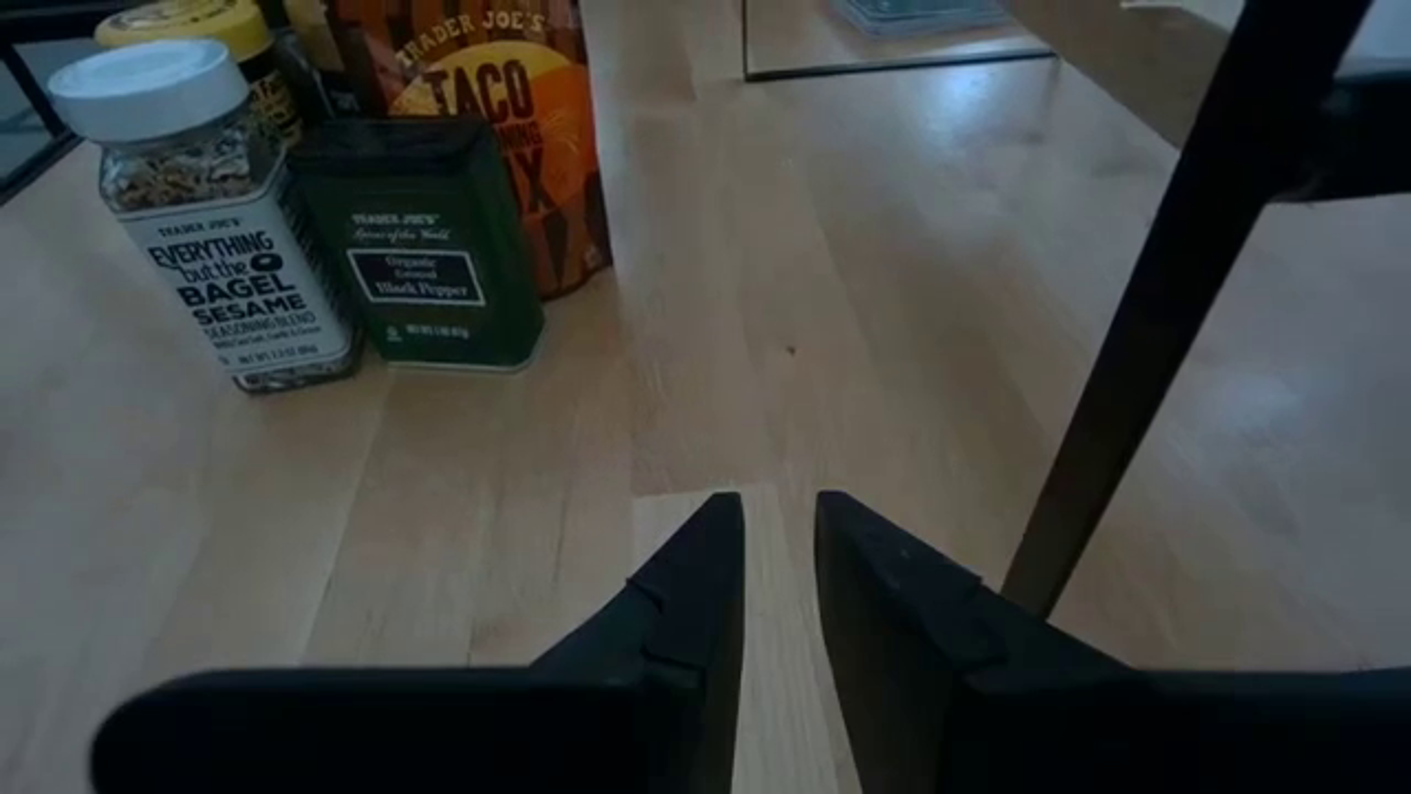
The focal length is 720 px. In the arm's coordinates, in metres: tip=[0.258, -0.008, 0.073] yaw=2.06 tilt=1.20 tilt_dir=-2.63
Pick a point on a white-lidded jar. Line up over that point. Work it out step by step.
White-lidded jar: pixel (148, 98)
Spot straight below the gripper: (774, 747)
Offset right in the picture ~ -0.158 m
Offset up in the picture ~ 0.124 m
Picture right, in the arm's axes = (cos(yaw), sin(yaw)) = (cos(2.06), sin(2.06)) = (-0.470, 0.883)
Picture up, in the arm's axes = (-sin(yaw), cos(yaw)) = (-0.883, -0.470)
Move = offset right * picture right + offset up * picture up = -0.158 * (-0.470, 0.883) + 0.124 * (-0.883, -0.470) = (-0.035, -0.198) m
Target = tip + move = (0.258, -0.008) + (-0.035, -0.198) = (0.223, -0.206) m
Length of the move = sqrt((-0.035)**2 + (-0.198)**2) = 0.201 m
Lined up before the move (within 0.02 m)? 0.201 >= 0.02, so no
